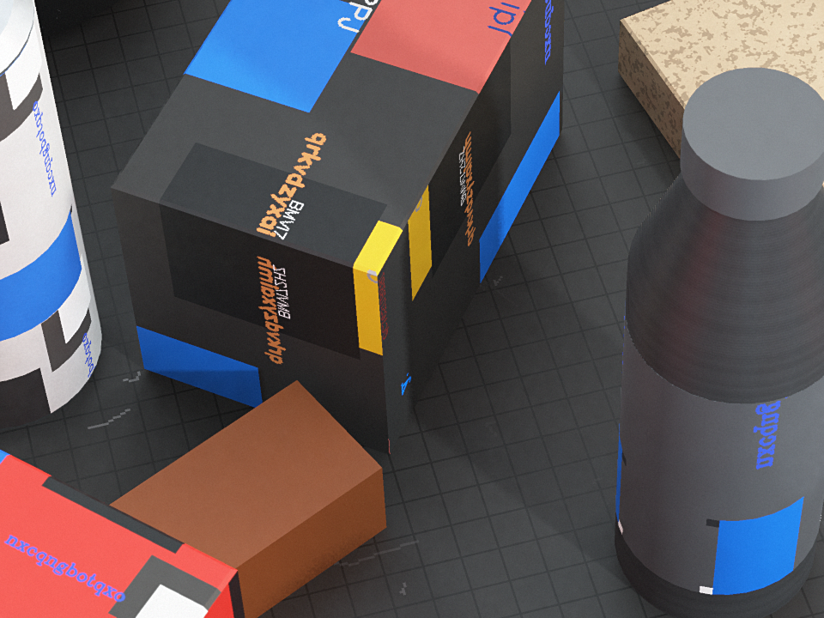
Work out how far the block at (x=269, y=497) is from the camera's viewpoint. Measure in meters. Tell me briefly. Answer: The block at (x=269, y=497) sits about 0.672 metres away.
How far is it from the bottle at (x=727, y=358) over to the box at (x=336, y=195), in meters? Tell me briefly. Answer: Somewhere around 0.119 metres.
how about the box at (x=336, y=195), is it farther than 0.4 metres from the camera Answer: Yes.
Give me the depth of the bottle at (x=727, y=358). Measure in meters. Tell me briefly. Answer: I'd estimate 0.590 metres.
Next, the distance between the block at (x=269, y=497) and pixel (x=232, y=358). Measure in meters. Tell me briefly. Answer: Best guess: 0.048 metres.
